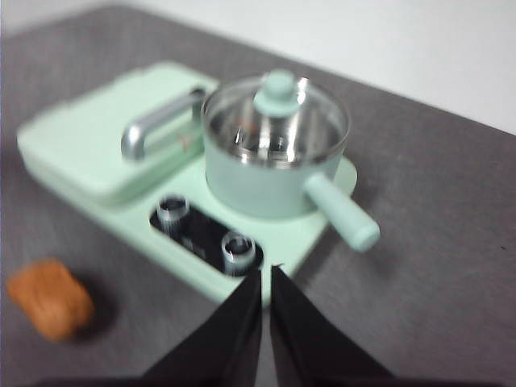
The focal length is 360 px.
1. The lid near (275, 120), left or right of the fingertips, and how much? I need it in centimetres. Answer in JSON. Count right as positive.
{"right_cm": 1.0}
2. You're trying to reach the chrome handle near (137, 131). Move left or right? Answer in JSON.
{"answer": "left"}
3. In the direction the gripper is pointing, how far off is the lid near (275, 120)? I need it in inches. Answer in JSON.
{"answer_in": 10.3}
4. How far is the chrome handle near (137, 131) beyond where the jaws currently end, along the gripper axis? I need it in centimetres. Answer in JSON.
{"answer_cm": 27.4}
